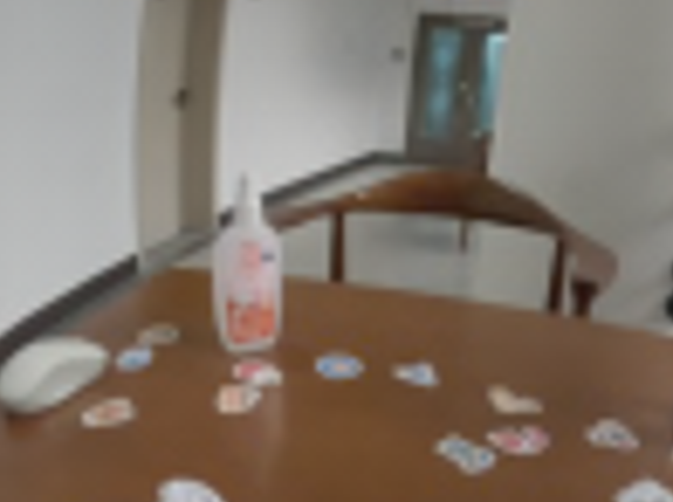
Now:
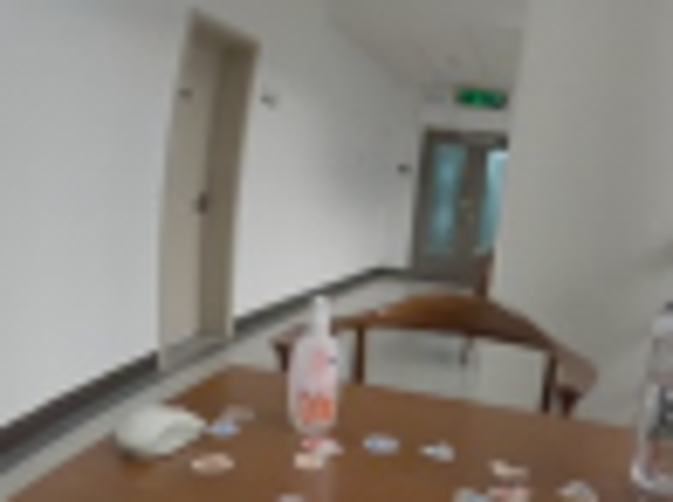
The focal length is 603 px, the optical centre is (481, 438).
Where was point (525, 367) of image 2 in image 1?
[530, 254]
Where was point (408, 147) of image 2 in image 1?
[402, 32]
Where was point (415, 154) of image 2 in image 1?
[409, 39]
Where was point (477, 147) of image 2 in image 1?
[474, 31]
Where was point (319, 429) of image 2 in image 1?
[255, 350]
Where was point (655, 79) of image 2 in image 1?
out of view
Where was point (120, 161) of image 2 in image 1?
[88, 64]
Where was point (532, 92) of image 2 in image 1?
out of view
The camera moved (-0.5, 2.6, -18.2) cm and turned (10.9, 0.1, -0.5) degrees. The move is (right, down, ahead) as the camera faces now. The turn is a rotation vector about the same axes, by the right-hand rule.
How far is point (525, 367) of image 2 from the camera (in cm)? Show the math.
Same point in image 1: (530, 254)
Lens distortion: small
Corrected for the turn = (530, 254) rotated by (-10.9, -0.1, 0.5) degrees = (528, 374)
Parallax in y = 374 - 367 = 7 px, too small to triangulate
Depth ≈ 187.3 cm
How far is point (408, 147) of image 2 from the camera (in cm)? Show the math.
Same point in image 1: (402, 32)
Lens distortion: too large to triangulate
Depth ≈ 703.8 cm
